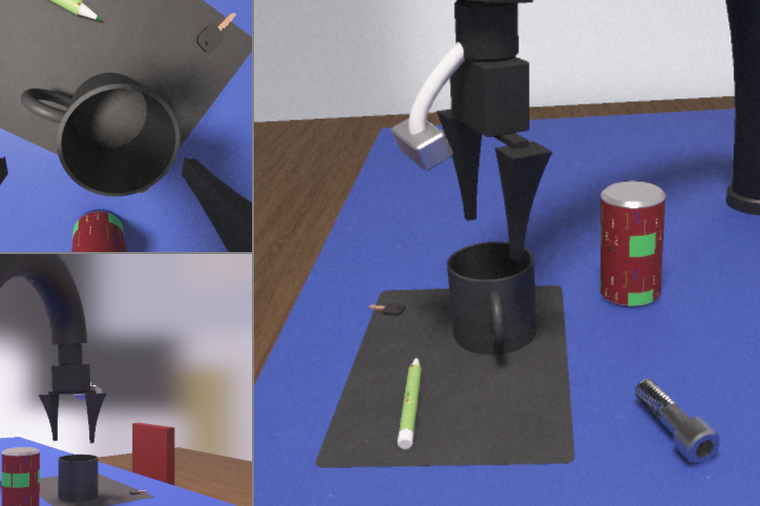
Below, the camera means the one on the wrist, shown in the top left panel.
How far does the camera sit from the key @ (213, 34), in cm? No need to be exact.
Approx. 20 cm.
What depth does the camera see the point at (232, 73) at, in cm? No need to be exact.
Approx. 22 cm.
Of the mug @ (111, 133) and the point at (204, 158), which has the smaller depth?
The mug @ (111, 133).
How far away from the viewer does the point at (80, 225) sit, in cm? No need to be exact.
Approx. 24 cm.
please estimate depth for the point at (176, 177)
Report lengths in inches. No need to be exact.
Approx. 10 in.
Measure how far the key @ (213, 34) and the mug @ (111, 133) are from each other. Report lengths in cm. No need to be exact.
Approx. 14 cm.
